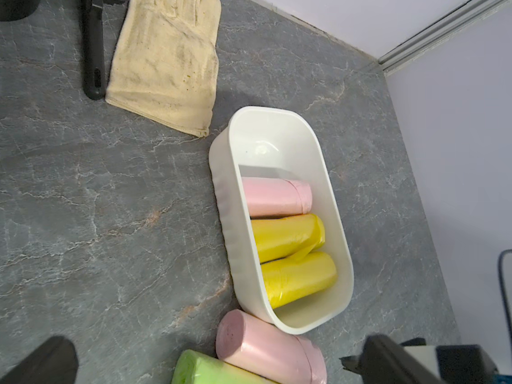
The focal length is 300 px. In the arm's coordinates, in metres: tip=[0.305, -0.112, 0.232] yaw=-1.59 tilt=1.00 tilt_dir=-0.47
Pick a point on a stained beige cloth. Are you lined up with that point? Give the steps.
Stained beige cloth: at (165, 59)
Going straight down, the gripper lands at: (69, 329)
Error right in the image ≈ 0.061 m
Error up in the image ≈ 0.294 m
Image right, in the arm's axes = (cos(yaw), sin(yaw)) = (cos(-1.59), sin(-1.59)) = (-0.019, -1.000)
Image up, in the arm's axes = (-sin(yaw), cos(yaw)) = (1.000, -0.019)
Move = error right × image right + error up × image up = 0.061 × (-0.019, -1.000) + 0.294 × (1.000, -0.019) = (0.293, -0.067) m
Goal = tip + move = (0.305, -0.112) + (0.293, -0.067) = (0.598, -0.179) m
Length of the move = √(0.293² + (-0.067)²) = 0.301 m
Lined up (within 0.02 m)? 0.301 ≥ 0.02, so no
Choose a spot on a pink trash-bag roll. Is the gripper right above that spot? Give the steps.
Pink trash-bag roll: at (252, 346)
Going straight down, the gripper lands at: (69, 329)
Error right in the image ≈ 0.161 m
Error up in the image ≈ -0.016 m
Image right, in the arm's axes = (cos(yaw), sin(yaw)) = (cos(-1.59), sin(-1.59)) = (-0.019, -1.000)
Image up, in the arm's axes = (-sin(yaw), cos(yaw)) = (1.000, -0.019)
Move = error right × image right + error up × image up = 0.161 × (-0.019, -1.000) + (-0.016) × (1.000, -0.019) = (-0.019, -0.161) m
Goal = tip + move = (0.305, -0.112) + (-0.019, -0.161) = (0.286, -0.273) m
Length of the move = √((-0.019)² + (-0.161)²) = 0.162 m
Lined up (within 0.02 m)? 0.162 ≥ 0.02, so no
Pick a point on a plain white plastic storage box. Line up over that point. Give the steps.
Plain white plastic storage box: at (267, 144)
Going straight down, the gripper lands at: (69, 329)
Error right in the image ≈ 0.239 m
Error up in the image ≈ 0.234 m
Image right, in the arm's axes = (cos(yaw), sin(yaw)) = (cos(-1.59), sin(-1.59)) = (-0.019, -1.000)
Image up, in the arm's axes = (-sin(yaw), cos(yaw)) = (1.000, -0.019)
Move = error right × image right + error up × image up = 0.239 × (-0.019, -1.000) + 0.234 × (1.000, -0.019) = (0.229, -0.243) m
Goal = tip + move = (0.305, -0.112) + (0.229, -0.243) = (0.534, -0.355) m
Length of the move = √(0.229² + (-0.243)²) = 0.334 m
Lined up before the move (within 0.02 m)? 0.334 ≥ 0.02, so no
